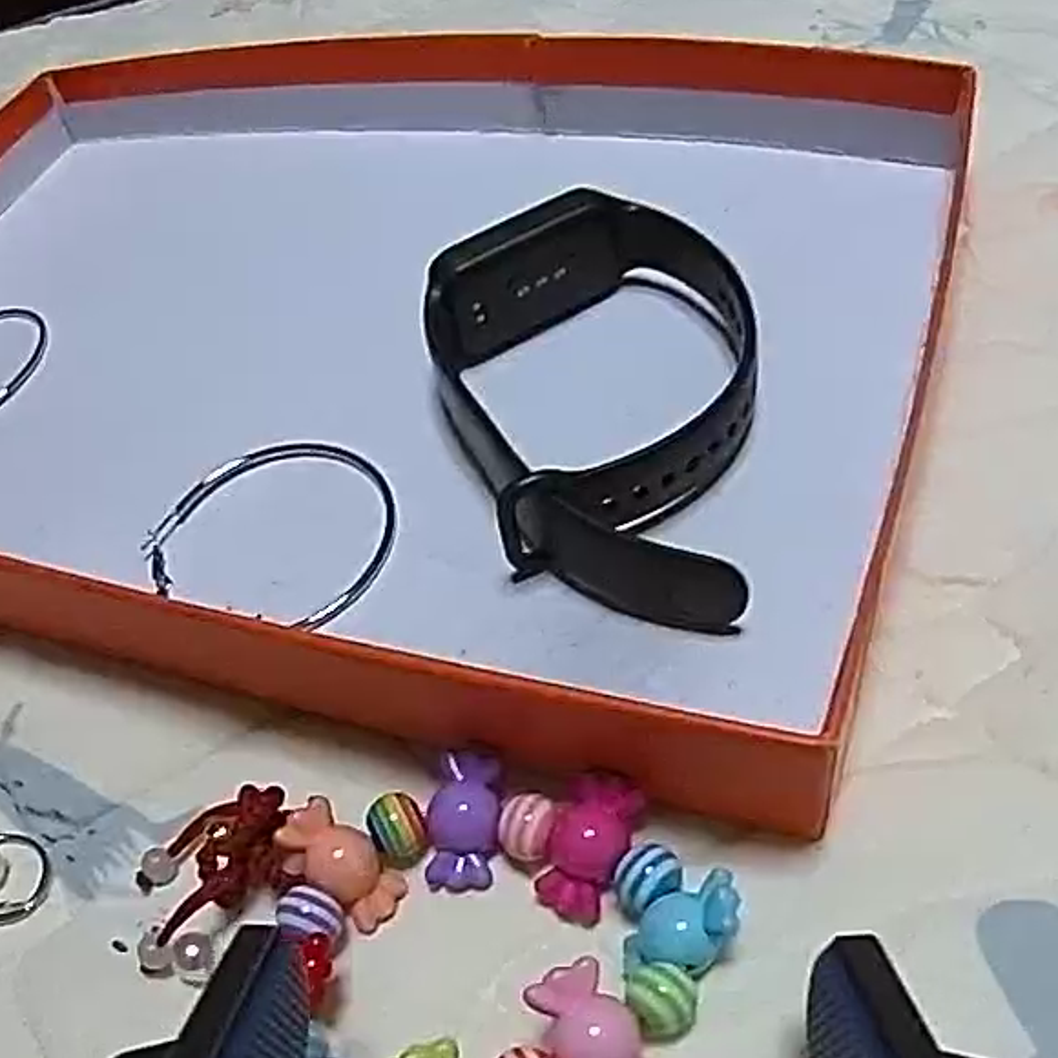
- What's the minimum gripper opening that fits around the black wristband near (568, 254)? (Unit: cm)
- roughly 5.6 cm
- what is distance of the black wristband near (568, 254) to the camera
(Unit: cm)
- The depth is 22.1 cm.
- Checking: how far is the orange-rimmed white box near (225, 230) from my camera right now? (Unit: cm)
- Depth: 28.2 cm.
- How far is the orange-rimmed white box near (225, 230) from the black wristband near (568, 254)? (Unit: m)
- Around 0.116 m.
